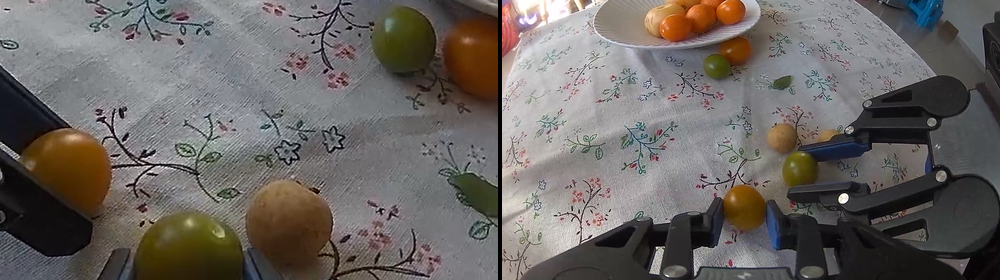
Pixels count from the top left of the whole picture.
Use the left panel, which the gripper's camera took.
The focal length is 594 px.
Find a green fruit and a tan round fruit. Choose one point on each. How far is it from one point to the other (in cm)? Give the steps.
Green fruit: pixel (188, 265), depth: about 13.4 cm
Tan round fruit: pixel (288, 222), depth: about 16.8 cm
Offset in the image plane: about 2.9 cm
Depth offset = 16.8 - 13.4 = 3.4 cm
Straight-line distance = sqrt(offset in the image plane^2 + depth offset^2) = sqrt(2.9^2 + 3.4^2) = 4.5 cm
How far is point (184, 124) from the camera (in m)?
0.209
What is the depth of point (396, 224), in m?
0.186
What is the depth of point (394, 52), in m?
0.222
